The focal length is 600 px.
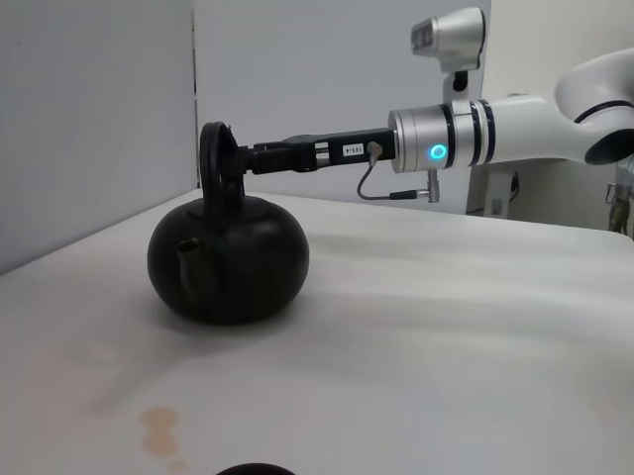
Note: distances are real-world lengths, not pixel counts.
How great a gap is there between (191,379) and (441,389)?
0.546 feet

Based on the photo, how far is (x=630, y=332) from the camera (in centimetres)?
48.6

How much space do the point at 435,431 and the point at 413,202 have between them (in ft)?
1.680

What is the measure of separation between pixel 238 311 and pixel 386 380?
0.421 feet

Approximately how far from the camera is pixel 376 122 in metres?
0.808

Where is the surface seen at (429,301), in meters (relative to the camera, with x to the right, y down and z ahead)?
(0.106, 0.055, 0.537)

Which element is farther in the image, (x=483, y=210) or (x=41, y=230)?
(x=483, y=210)

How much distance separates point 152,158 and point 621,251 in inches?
22.54

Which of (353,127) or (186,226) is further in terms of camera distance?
(353,127)

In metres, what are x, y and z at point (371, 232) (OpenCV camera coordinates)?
(0.074, -0.009, 0.724)

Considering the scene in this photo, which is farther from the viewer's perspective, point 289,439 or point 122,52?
point 122,52

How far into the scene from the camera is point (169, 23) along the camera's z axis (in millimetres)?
782

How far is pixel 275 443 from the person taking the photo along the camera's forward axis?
13.57 inches

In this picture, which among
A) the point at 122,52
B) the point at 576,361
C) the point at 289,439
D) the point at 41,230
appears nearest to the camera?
the point at 289,439

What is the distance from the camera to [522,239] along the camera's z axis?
705 mm

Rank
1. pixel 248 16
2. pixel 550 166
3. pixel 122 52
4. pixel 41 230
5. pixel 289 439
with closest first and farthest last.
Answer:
1. pixel 289 439
2. pixel 41 230
3. pixel 122 52
4. pixel 248 16
5. pixel 550 166

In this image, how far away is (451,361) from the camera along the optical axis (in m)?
0.436

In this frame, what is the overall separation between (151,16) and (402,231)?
403 mm

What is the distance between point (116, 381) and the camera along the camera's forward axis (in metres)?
0.404

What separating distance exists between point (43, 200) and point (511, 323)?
1.525ft

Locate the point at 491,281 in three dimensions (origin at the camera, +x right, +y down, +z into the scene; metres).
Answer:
(0.174, 0.040, 0.583)

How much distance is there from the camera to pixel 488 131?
0.480 metres

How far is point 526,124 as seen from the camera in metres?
0.478
